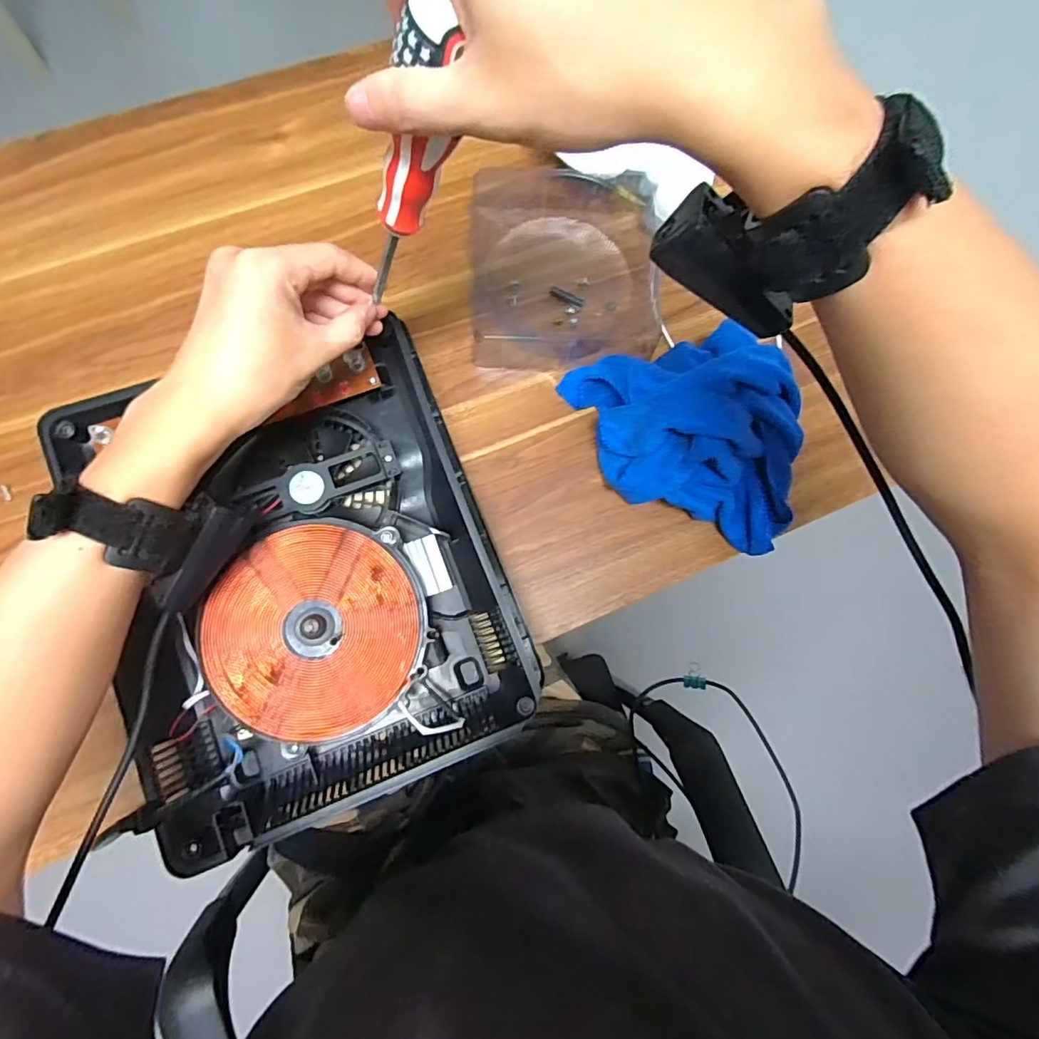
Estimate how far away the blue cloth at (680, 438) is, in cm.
43.5
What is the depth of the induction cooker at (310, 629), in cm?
40.5
